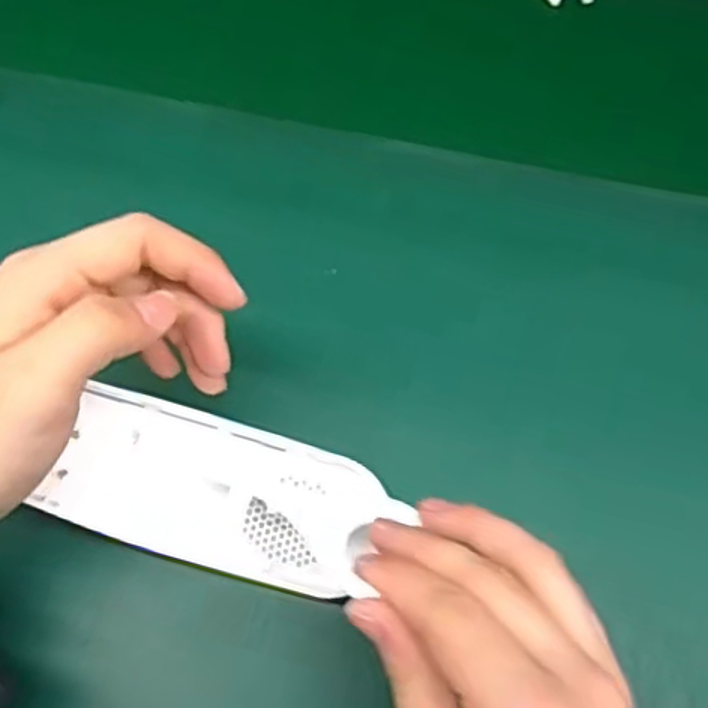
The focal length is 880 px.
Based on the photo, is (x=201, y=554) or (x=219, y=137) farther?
(x=219, y=137)

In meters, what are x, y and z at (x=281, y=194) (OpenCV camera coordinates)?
(-0.038, -0.083, 0.456)

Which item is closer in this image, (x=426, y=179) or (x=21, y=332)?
(x=21, y=332)

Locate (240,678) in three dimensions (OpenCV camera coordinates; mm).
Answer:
(-43, 122, 339)

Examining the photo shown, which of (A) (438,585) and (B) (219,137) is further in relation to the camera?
(B) (219,137)

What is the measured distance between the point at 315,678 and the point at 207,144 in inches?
10.06

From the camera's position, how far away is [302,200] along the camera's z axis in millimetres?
461

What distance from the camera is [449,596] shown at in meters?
0.26

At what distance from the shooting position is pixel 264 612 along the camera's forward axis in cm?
34.5

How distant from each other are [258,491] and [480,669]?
13.0cm

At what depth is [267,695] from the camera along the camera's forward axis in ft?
1.10

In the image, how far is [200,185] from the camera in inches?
17.55

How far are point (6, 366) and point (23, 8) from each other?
370 mm

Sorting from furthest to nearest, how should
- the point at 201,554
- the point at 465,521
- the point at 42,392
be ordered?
1. the point at 201,554
2. the point at 465,521
3. the point at 42,392

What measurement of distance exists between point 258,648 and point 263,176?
0.23m

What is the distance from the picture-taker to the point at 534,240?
0.47 metres

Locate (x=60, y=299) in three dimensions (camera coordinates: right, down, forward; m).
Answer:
(-0.088, -0.016, 0.262)

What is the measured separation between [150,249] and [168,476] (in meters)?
0.10

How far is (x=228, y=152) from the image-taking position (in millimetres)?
442

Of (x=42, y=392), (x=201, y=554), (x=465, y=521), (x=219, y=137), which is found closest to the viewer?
(x=42, y=392)

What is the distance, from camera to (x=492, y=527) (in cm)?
29.6

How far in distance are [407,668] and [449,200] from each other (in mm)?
273

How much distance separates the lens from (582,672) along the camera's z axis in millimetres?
252
